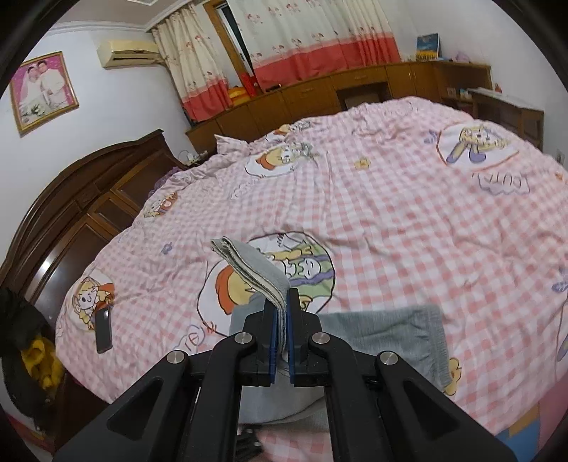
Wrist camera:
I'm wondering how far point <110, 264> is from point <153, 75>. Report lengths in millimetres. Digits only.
2248
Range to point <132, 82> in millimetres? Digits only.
1312
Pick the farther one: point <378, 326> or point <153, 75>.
point <153, 75>
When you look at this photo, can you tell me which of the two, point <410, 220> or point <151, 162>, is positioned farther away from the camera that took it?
point <151, 162>
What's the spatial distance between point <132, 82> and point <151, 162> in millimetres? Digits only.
992
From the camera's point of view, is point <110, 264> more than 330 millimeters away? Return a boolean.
true
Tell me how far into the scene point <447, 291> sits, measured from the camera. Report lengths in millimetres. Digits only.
263
